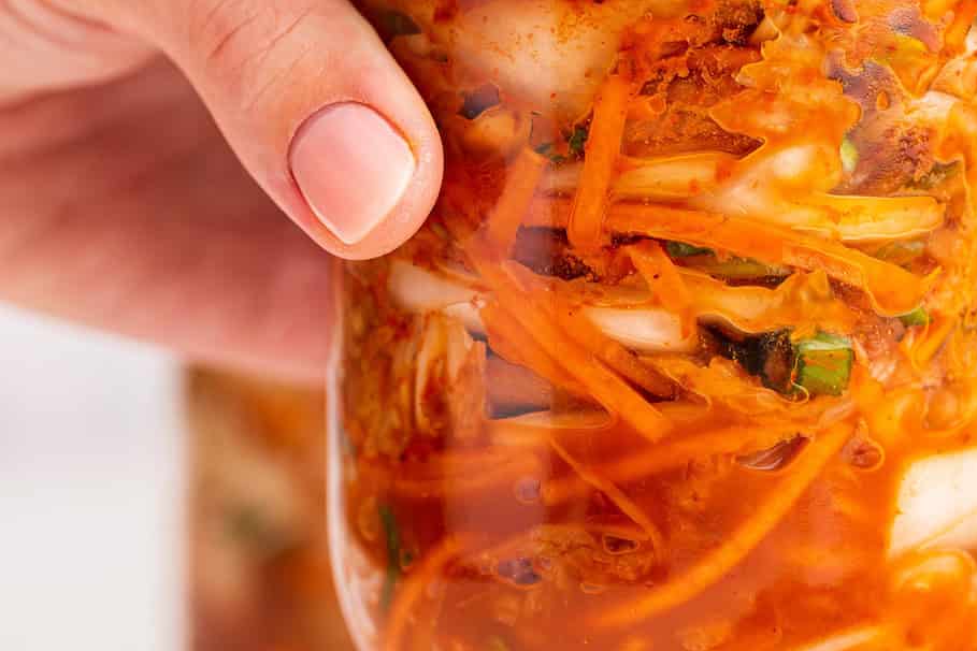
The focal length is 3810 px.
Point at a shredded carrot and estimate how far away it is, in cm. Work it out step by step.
Position in the image: (772, 247)
Edges: (609, 205), (923, 286)
Size in the image = sqrt((923 - 609)^2 + (286 - 205)^2) = 324 px
Physical size: about 3.6 cm
Distance from the camera = focal length * physical size / size in the image = 3810 * 3.6 / 324 = 42.3 cm
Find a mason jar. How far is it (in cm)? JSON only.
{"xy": [699, 164], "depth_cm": 42.0}
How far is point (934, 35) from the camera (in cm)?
42.9
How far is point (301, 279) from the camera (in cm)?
58.1
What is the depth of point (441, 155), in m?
0.437
